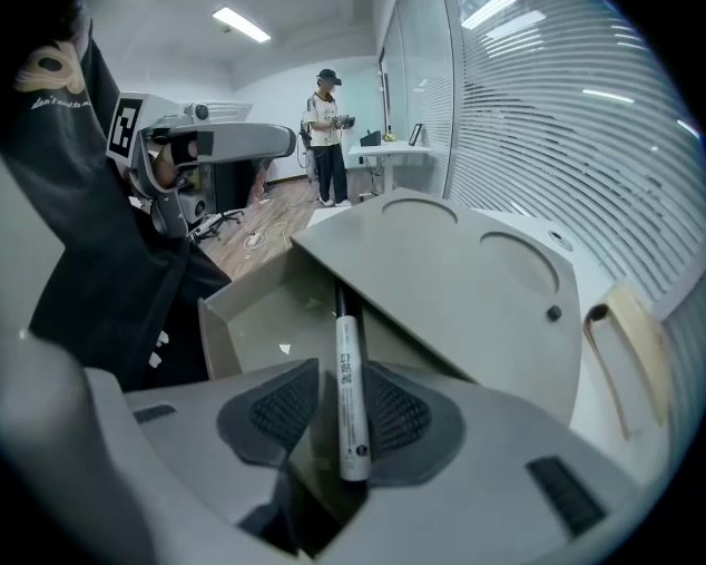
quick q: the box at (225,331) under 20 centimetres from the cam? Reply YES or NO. YES
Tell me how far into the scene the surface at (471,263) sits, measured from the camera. 11.2 centimetres
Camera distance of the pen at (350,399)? 10.2 centimetres
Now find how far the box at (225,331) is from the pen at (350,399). 12.5 centimetres
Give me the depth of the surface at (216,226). 192.7 centimetres
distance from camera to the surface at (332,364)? 11.6 centimetres
